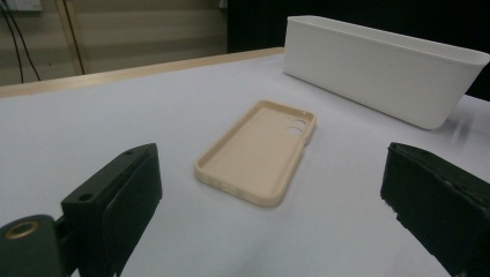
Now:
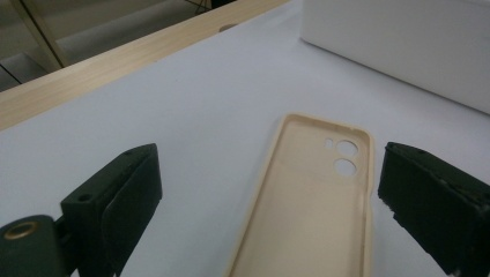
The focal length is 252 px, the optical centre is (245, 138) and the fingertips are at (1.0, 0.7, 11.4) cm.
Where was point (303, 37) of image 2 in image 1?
[285, 71]
